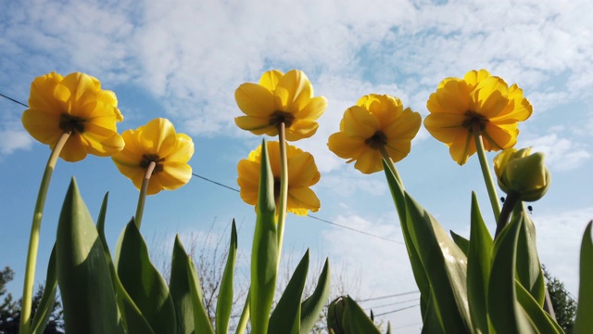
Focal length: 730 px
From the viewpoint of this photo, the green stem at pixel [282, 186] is 24.9 in away.
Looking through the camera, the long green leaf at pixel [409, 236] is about 22.9 in away.
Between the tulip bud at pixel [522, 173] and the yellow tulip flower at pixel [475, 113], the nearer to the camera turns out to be the tulip bud.
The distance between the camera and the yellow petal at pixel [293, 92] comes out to 27.2 in.
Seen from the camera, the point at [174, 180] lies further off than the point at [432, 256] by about 6.9 in.
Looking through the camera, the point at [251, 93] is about 27.0 in away.
